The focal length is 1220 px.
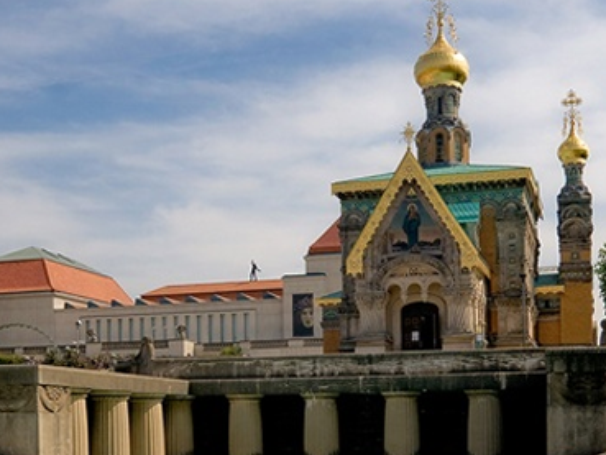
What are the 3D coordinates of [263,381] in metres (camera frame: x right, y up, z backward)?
(-1.14, -4.48, -35.45)

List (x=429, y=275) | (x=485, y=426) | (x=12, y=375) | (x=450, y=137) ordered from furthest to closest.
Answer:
1. (x=450, y=137)
2. (x=429, y=275)
3. (x=485, y=426)
4. (x=12, y=375)

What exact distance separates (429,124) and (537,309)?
12.4m

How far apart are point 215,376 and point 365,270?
23.5 meters

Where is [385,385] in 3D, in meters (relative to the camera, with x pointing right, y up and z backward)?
(2.32, -4.45, -34.52)

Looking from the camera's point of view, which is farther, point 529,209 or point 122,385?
point 529,209

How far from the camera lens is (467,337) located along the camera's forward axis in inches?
2265

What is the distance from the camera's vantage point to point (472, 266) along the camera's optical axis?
2309 inches

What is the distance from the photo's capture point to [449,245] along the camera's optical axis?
5896 cm

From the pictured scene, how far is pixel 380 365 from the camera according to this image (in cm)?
3668

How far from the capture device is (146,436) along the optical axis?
108 ft

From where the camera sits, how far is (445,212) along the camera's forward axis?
194ft

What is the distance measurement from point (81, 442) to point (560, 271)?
5606 centimetres

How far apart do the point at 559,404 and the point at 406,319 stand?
33.9 m

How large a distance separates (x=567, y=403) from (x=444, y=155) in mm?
44764

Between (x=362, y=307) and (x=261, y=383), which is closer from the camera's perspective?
(x=261, y=383)

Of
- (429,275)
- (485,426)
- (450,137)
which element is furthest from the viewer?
(450,137)

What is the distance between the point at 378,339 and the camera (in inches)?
2327

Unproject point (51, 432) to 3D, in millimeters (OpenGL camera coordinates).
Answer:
(-5465, -4465, -26541)

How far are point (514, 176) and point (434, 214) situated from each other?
21.1 ft

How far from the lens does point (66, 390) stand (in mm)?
27323

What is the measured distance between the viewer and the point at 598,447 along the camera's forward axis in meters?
26.3

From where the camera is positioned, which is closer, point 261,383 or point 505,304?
point 261,383
